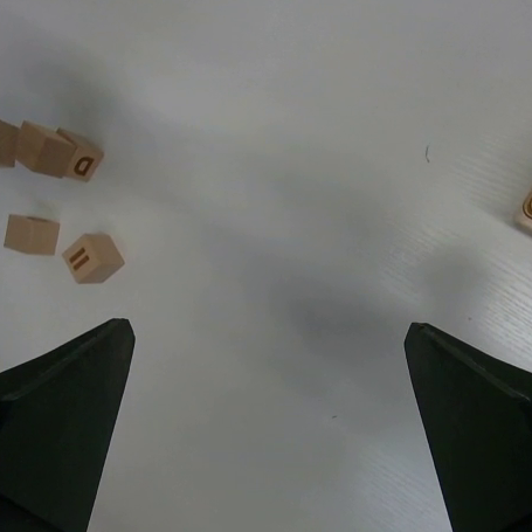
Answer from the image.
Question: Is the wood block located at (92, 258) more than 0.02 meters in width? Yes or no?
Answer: Yes.

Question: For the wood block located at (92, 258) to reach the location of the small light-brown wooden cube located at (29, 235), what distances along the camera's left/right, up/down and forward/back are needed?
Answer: Left by 0.064 meters; up by 0.021 meters; forward by 0.024 meters.

